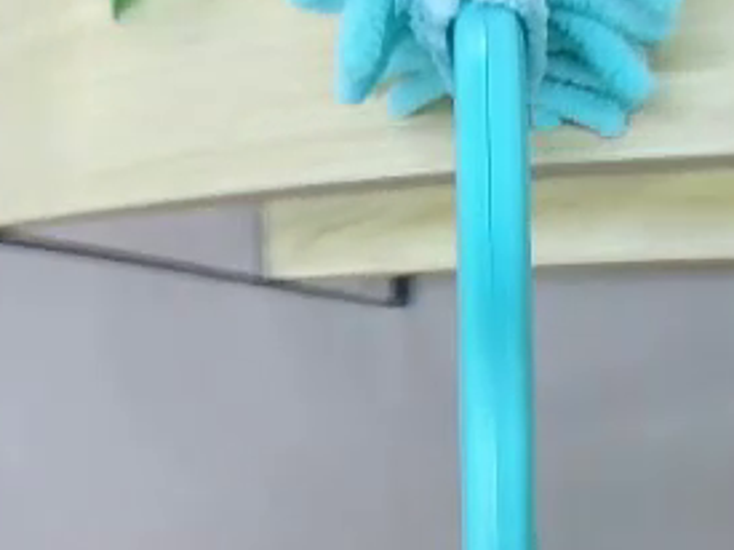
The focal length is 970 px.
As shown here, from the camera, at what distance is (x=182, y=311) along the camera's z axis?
24.58 inches

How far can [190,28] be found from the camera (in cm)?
22.8

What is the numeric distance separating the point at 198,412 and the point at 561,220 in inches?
12.80

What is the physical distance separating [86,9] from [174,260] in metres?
0.395

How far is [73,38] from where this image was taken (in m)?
0.243

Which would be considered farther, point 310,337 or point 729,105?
point 310,337

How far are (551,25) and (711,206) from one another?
21.3 cm

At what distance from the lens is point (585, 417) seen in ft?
1.696

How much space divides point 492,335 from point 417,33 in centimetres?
5.1

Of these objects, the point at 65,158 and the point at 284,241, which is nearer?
the point at 65,158

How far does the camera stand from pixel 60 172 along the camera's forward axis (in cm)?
24.0

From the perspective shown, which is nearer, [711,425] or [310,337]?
[711,425]

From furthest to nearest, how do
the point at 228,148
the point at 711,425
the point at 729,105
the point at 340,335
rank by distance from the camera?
the point at 340,335, the point at 711,425, the point at 228,148, the point at 729,105

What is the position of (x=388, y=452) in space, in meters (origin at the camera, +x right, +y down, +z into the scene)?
(0.012, 0.103, 0.560)

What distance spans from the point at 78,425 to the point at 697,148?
21.94 inches

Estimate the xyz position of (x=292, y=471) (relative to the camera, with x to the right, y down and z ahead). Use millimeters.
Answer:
(-47, 119, 584)

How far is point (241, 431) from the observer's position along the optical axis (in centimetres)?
59.9

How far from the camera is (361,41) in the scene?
0.155 meters

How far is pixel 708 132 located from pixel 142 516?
0.531 meters

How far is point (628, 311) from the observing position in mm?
513

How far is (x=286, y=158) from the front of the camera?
0.214m

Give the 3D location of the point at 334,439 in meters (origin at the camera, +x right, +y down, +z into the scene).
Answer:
(-0.020, 0.097, 0.574)

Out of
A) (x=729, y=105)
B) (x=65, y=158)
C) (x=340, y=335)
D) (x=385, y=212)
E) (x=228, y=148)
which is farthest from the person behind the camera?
(x=340, y=335)
